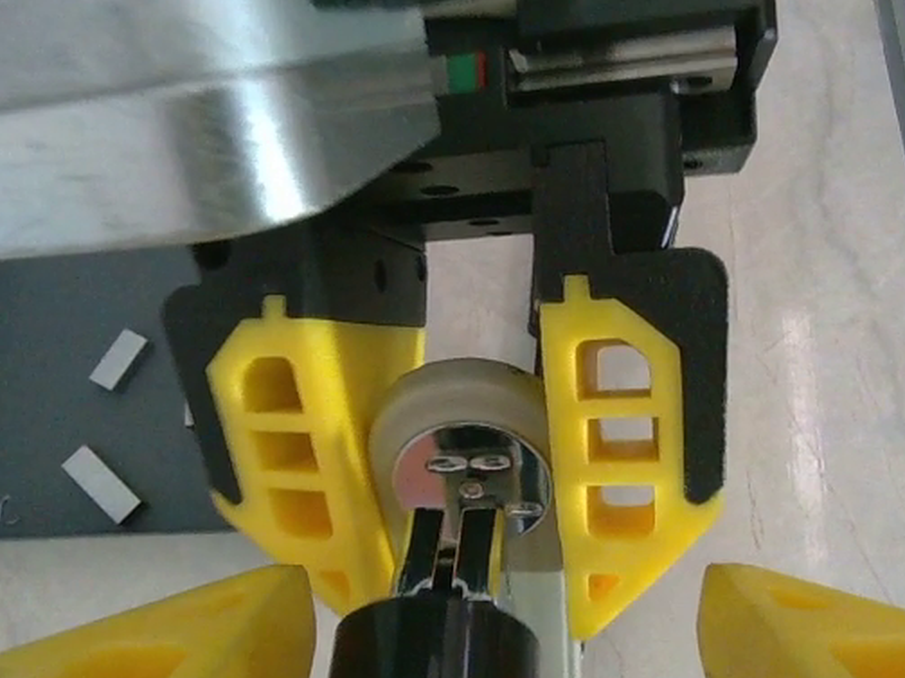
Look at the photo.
distance, fingertips to the dark tray seen at column 26, row 425 (millimeters) = 293
